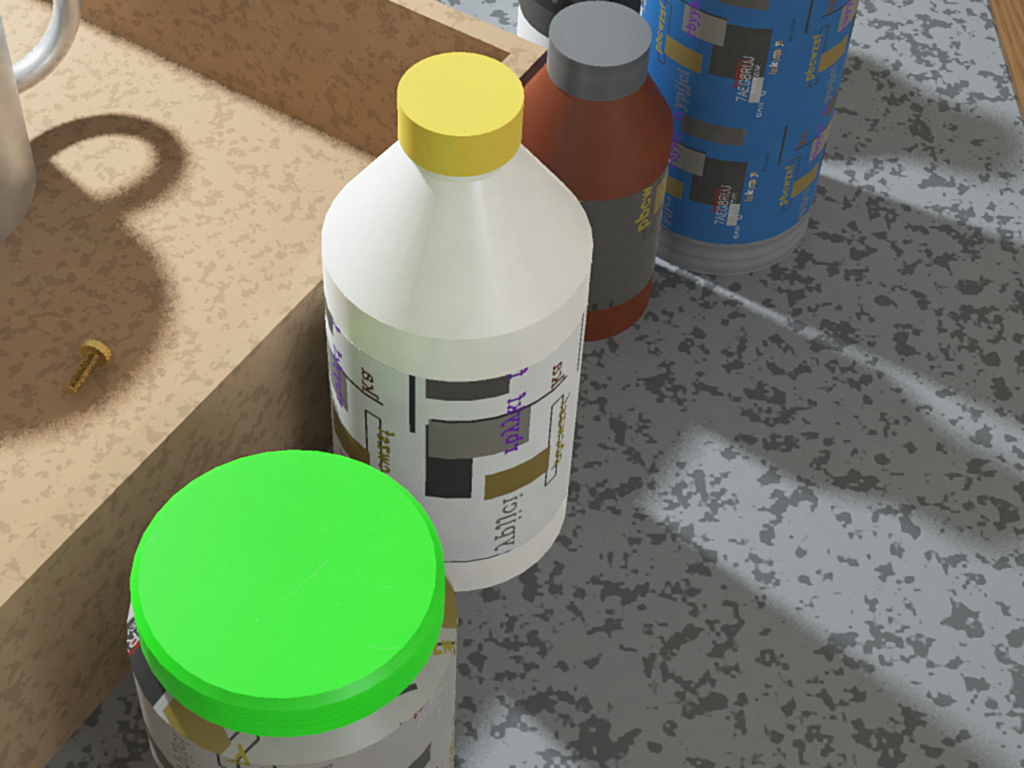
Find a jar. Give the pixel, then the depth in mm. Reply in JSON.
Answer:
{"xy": [294, 621], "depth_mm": 389}

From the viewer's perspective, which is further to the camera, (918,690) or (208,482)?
(918,690)

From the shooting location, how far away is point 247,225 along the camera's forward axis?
0.616m

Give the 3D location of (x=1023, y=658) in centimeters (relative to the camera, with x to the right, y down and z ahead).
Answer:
(14.7, 7.9, 51.9)

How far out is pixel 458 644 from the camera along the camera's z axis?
515 millimetres

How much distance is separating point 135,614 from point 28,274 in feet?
0.780

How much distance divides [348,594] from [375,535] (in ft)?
0.055

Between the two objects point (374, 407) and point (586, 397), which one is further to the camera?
point (586, 397)

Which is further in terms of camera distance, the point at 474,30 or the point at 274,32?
the point at 274,32

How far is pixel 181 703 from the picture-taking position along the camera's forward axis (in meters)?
0.389

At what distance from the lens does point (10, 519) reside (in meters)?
0.533

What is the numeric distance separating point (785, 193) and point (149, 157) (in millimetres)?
223

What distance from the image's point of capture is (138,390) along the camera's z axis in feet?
1.860

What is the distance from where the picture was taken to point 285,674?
380mm

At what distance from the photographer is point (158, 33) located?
663 mm

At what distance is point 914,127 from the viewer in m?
0.666

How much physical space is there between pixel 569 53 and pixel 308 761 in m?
0.227

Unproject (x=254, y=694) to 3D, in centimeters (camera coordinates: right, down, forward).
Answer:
(-5.4, 6.5, 37.7)
